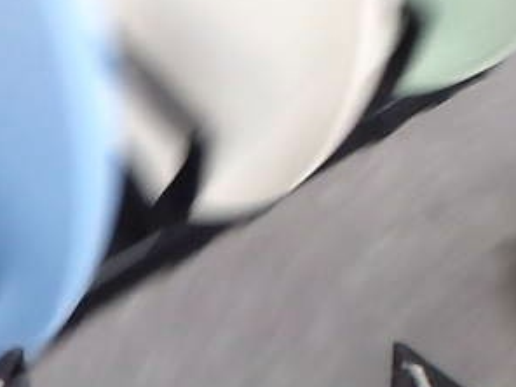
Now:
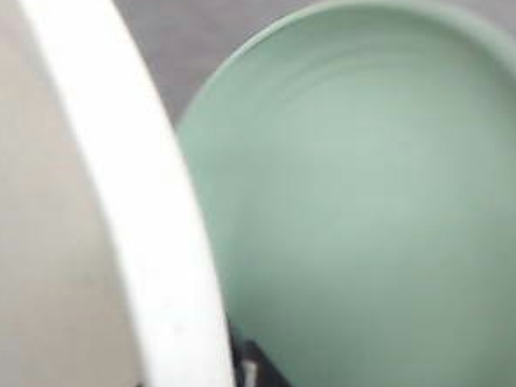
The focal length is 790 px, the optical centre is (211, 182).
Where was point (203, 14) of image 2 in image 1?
out of view
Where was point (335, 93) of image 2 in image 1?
out of view
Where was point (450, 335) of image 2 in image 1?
out of view
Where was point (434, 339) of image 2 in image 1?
out of view
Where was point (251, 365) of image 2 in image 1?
on the gripper
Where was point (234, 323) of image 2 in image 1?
out of view
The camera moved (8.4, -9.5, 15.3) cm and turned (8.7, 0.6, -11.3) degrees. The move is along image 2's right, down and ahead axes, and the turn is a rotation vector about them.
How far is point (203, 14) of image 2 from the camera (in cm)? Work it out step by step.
Match in image 1: out of view, so can't triangulate
Depth by eye ≈ 62.8 cm
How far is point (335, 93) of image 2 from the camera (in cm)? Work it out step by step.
Match in image 1: out of view, so can't triangulate
Depth by eye ≈ 33.0 cm
